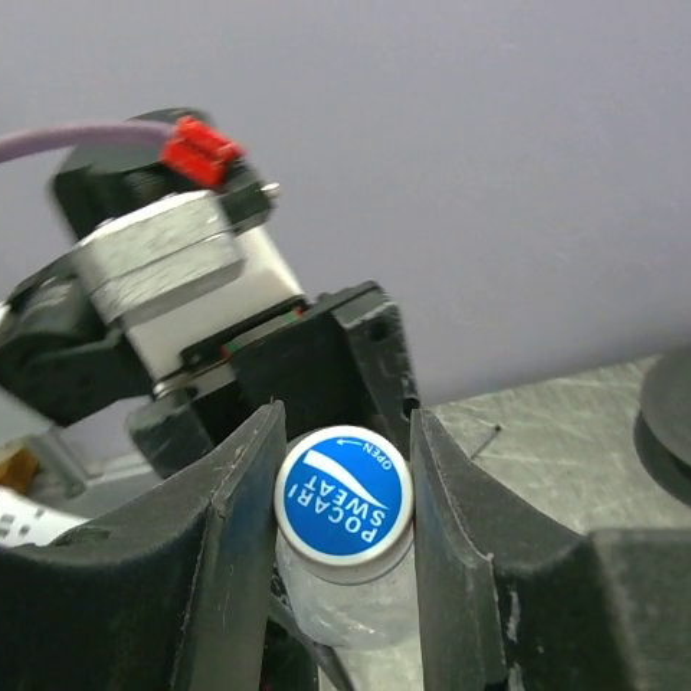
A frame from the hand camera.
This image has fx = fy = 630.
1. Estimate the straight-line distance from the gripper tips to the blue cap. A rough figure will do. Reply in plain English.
Looks like 0.03 m.
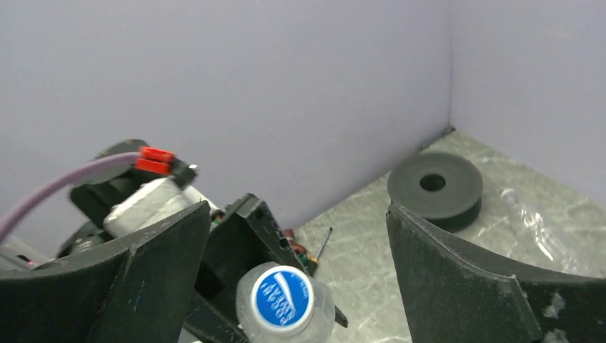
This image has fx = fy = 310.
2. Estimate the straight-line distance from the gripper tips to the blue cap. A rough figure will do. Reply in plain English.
Looks like 0.04 m.
